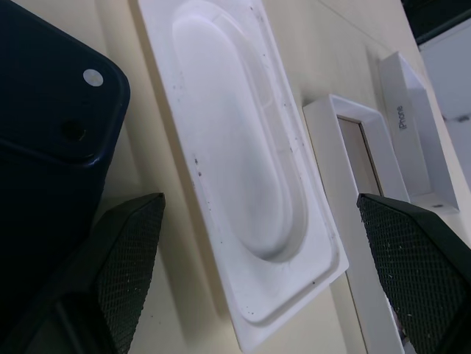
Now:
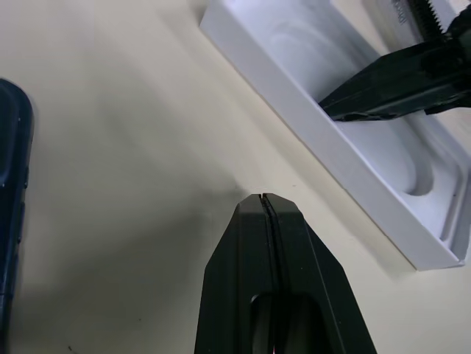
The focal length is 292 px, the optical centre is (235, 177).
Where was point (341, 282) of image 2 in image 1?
on the gripper
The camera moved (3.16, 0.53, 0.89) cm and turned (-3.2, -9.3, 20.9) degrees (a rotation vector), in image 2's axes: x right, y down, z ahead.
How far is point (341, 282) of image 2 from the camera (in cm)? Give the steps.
Match in image 1: it moves with the camera, so can't triangulate
Depth by eye ≈ 6.1 cm
